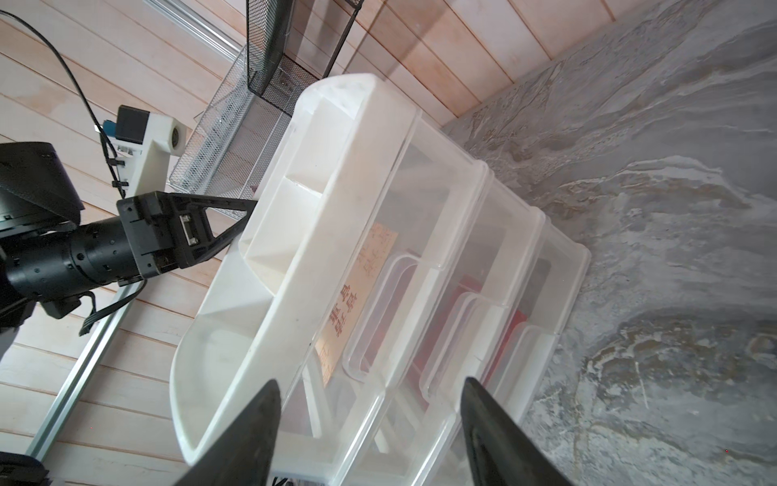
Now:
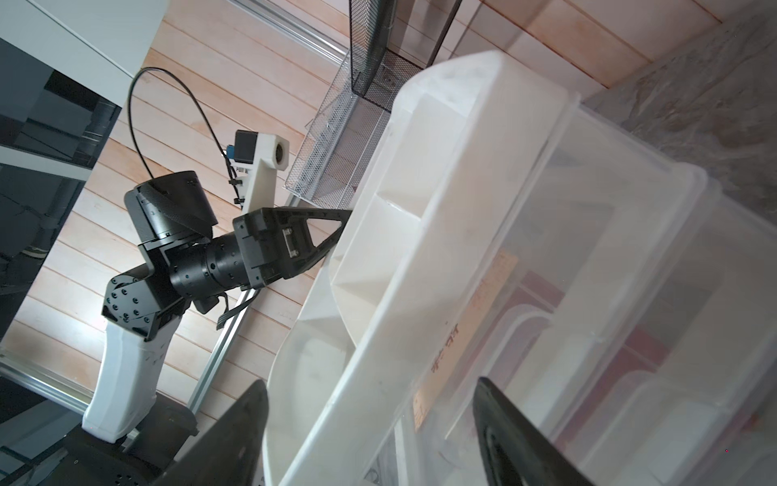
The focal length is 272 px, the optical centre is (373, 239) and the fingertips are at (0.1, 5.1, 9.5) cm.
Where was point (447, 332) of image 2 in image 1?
[342, 288]
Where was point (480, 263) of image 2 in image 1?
[366, 223]
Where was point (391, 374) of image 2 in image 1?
[305, 312]
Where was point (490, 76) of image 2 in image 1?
[368, 90]
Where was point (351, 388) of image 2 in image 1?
[272, 329]
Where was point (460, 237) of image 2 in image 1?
[353, 201]
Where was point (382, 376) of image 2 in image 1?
[298, 314]
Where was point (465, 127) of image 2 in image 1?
[353, 126]
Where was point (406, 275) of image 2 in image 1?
[314, 233]
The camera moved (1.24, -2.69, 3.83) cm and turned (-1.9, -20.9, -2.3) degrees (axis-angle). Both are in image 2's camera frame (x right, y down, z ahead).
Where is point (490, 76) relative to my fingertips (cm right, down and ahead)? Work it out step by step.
Same point in image 1: (368, 90)
Lens distortion: small, but non-square pixels can throw off triangulation
Estimated depth ≈ 9.8 cm
Right of the camera ≈ 4.3 cm
Down from the camera ≈ -5.5 cm
Offset = (right, down, depth) - fingertips = (4.3, -5.5, 9.8) - (0.1, 5.1, 9.5) = (4.2, -10.6, 0.3) cm
Is that point where the fingertips would close? no
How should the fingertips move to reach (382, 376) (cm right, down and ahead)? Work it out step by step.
Same point in image 1: (298, 314)
Lens distortion: small
Corrected for the turn = (298, 314) rotated by (1.9, 20.9, 2.3) degrees = (397, 301)
Parallax in y = 301 - 376 = -75 px
Pixels from centre = 301 - 239 = 62 px
Depth = (focal length * move down - pixels from centre * move ahead) / parallax = (272 * (-2.69) - 62 * 3.83) / (-75) = (-731.68 - 237.46) / (-75) = -969.14 / (-75) = 12.9 cm
Right of the camera ≈ 0.4 cm
Down from the camera ≈ 6.1 cm
Offset = (right, down, depth) - fingertips = (0.4, 6.1, 12.9) - (0.1, 5.1, 9.5) = (0.3, 1.0, 3.4) cm
Is that point where the fingertips would close? no
